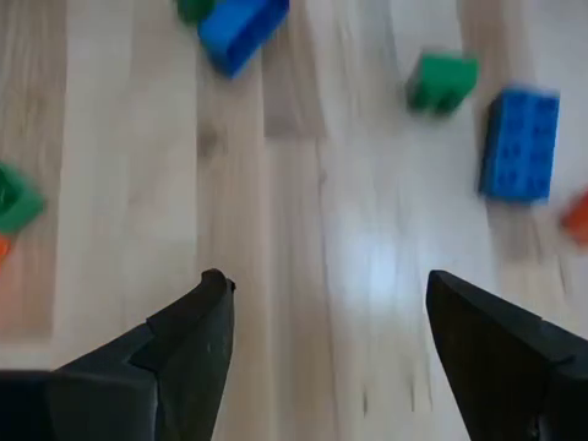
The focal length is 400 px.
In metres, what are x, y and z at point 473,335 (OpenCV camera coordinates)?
(0.037, 0.024, 0.082)

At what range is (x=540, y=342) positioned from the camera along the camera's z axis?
0.067 m

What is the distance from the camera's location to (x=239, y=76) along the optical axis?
261 millimetres

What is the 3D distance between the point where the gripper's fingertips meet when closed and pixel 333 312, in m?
0.127

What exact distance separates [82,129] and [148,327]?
9.00 inches

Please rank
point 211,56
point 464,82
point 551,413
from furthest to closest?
point 211,56 → point 464,82 → point 551,413

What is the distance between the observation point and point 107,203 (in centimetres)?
24.6

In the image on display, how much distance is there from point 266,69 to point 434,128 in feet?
0.377

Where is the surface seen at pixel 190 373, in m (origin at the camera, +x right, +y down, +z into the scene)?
(-0.019, 0.028, 0.073)

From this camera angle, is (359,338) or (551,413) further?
(359,338)

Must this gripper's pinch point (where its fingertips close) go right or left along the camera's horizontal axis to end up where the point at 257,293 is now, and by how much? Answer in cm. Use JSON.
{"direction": "left", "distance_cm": 3.1}

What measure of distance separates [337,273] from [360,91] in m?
0.118

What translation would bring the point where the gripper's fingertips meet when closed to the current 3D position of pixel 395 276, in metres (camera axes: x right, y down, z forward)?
(0.050, 0.014, 0.125)

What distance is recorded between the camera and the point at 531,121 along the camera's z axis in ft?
0.756

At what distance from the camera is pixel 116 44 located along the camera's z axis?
26.8 cm

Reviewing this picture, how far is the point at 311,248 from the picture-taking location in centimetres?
23.8

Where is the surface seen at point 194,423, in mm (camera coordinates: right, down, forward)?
(-20, 40, 77)

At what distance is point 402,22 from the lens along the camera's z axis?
26.6 centimetres

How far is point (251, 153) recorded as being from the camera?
0.251m

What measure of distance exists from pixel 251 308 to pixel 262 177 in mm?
80

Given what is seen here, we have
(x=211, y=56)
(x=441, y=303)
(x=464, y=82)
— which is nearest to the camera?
(x=441, y=303)

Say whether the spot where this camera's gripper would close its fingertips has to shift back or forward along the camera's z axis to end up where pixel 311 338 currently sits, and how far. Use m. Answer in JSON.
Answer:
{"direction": "forward", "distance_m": 0.119}

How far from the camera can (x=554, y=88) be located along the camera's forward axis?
0.254m

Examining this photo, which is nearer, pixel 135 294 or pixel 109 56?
pixel 135 294

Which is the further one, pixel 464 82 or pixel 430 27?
pixel 430 27

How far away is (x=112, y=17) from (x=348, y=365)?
0.906 feet
